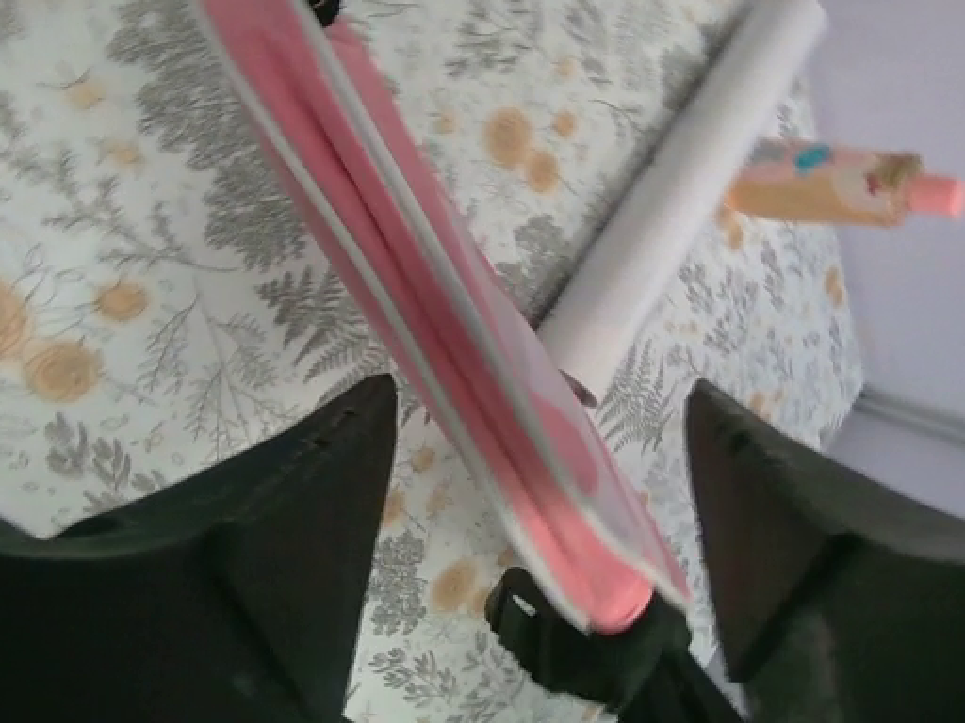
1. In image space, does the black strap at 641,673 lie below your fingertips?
Yes.
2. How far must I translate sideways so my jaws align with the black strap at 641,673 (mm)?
Approximately 55mm right.
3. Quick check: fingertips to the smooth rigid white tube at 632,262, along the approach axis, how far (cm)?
Around 27.8cm to go.
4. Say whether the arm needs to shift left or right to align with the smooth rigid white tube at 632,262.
The smooth rigid white tube at 632,262? right.
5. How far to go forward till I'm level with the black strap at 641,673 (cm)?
Around 2.0cm forward.
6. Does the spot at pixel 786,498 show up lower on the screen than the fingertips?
Yes.
